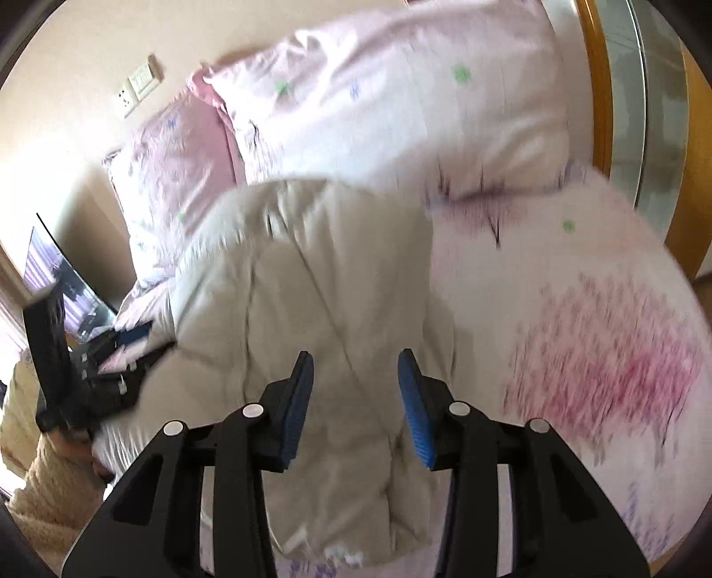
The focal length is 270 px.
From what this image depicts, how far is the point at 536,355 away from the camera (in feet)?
0.626

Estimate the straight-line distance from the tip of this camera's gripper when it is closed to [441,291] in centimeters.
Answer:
17.3

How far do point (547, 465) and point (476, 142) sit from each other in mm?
333

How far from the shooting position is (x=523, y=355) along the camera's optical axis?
19.7 cm

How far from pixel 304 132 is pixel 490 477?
15.50 inches

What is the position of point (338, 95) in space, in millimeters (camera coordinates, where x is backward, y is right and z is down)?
(-281, -22, -241)

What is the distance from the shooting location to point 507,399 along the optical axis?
0.584 feet

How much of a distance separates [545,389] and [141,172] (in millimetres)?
738

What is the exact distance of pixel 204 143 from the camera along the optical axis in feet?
1.327

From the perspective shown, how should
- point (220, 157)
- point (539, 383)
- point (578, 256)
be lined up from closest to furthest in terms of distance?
1. point (539, 383)
2. point (578, 256)
3. point (220, 157)

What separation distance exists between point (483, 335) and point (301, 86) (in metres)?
0.367

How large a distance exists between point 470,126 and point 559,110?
0.515 ft

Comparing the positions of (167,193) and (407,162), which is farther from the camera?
(167,193)

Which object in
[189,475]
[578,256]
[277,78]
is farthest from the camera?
[277,78]

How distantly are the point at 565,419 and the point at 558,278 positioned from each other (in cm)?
14.7

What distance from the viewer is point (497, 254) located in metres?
0.281

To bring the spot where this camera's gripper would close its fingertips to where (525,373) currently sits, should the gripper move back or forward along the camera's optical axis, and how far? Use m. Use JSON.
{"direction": "forward", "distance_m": 0.056}

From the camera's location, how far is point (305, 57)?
254 millimetres

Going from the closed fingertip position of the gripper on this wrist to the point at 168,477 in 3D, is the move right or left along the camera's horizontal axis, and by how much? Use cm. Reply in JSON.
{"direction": "left", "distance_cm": 4.7}

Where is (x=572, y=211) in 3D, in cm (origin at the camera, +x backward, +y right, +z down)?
(-27.9, 29.9, -10.7)

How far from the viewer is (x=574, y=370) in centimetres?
16.6

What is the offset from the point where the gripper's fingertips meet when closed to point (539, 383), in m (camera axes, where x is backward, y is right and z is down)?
(-0.046, 0.146, 0.040)

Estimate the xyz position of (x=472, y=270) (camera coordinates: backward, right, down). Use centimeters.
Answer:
(-27.8, 12.6, -1.9)

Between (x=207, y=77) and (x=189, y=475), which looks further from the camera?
(x=207, y=77)

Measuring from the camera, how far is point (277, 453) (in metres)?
0.061

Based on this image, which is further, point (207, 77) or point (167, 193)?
point (167, 193)

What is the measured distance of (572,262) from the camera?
9.20 inches
